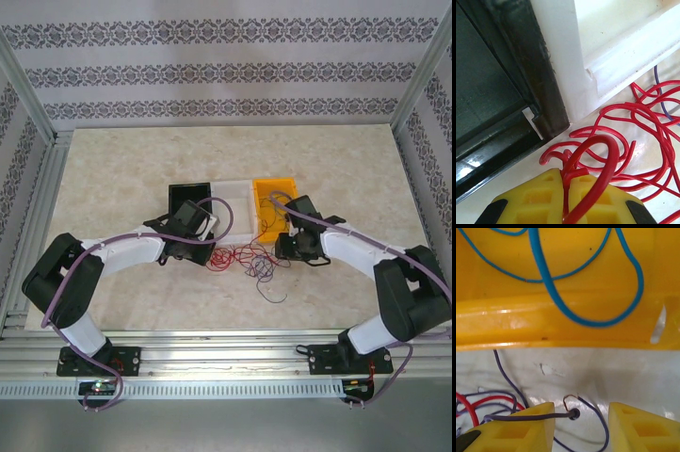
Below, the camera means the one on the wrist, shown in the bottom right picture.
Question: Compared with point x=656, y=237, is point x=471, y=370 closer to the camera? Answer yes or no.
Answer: No.

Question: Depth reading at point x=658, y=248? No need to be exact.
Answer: 0.08m.

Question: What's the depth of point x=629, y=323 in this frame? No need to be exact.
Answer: 0.06m.

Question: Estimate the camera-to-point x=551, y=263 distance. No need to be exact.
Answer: 0.10m.

